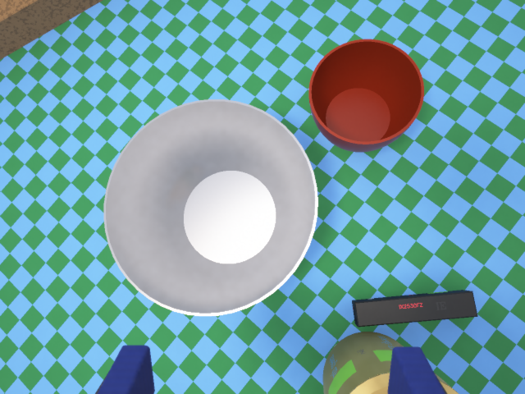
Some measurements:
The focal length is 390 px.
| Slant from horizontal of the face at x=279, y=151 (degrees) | 64° |
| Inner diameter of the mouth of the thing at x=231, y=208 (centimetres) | 13.5 cm |
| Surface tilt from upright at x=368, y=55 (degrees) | 7° |
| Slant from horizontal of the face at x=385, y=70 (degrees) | 77° |
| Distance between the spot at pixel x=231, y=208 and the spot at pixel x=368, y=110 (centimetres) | 13.2 cm |
